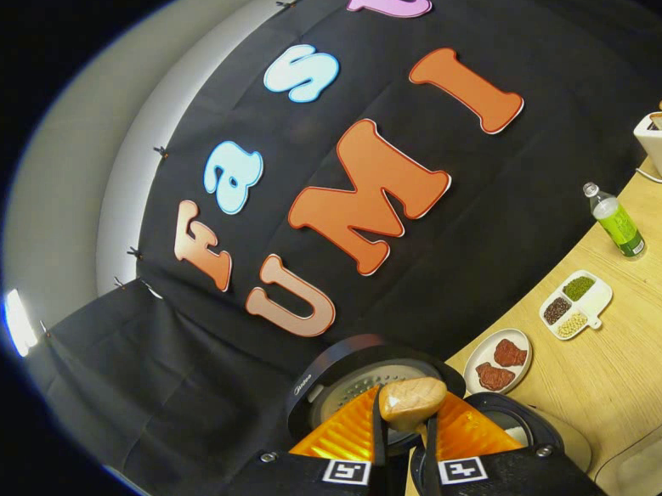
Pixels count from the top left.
**Say how far the divided dish @ x=575, y=303 is from the bottle @ x=617, y=221.**
9.1 inches

**What's the distance between the cooker lid @ x=356, y=378 and the spoon handle @ x=411, y=402?**
8.7 inches

**Under 57 inches from the camera, the surface at x=206, y=285?**
yes

**I need to know if the spoon handle @ x=411, y=402 is closer than 5 inches to the camera.**
yes

**Assess if the cooker lid @ x=356, y=378 is at a larger distance from the camera than the divided dish @ x=575, y=303.**
no

**Let me know the depth of the bottle @ x=617, y=221.**
10.9 inches

